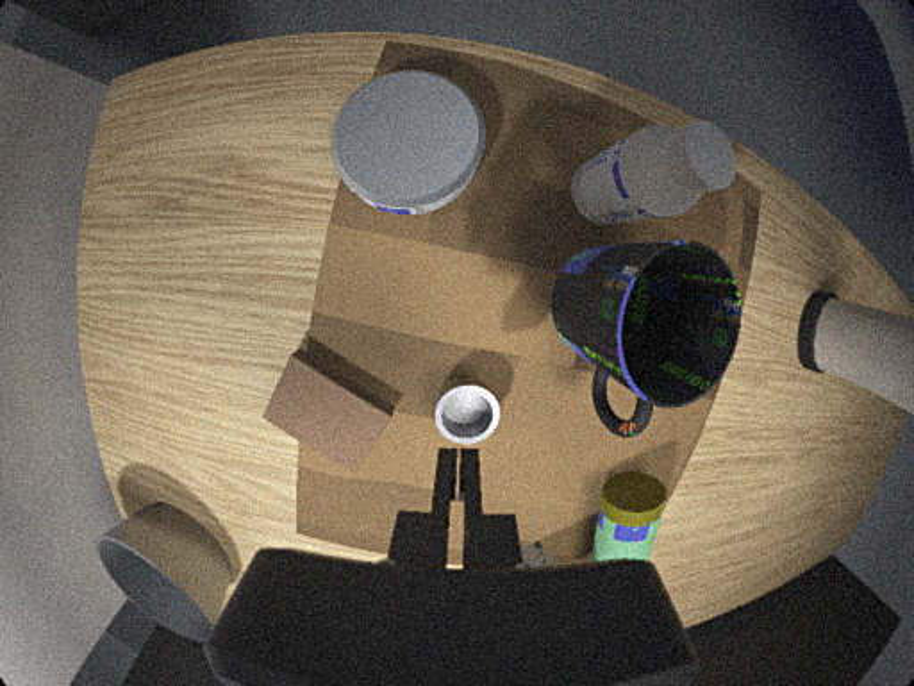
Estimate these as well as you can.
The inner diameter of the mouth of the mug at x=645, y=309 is 7.4 cm.
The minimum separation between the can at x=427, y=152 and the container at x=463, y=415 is 10.3 cm.
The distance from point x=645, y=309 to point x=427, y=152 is 17.6 cm.
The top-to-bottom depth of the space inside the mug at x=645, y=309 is 8.7 cm.
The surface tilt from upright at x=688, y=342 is 0°.
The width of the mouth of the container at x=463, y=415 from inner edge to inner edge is 3.2 cm.
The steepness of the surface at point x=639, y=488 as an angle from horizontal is 90°.
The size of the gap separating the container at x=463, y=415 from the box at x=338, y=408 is 2.7 cm.
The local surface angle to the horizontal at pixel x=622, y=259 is 89°.
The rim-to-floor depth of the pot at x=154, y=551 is 7.4 cm.
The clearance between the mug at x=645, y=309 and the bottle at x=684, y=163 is 1.3 cm.
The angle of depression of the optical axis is 77°.
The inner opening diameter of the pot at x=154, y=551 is 13.8 cm.
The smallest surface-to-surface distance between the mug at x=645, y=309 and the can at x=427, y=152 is 7.9 cm.
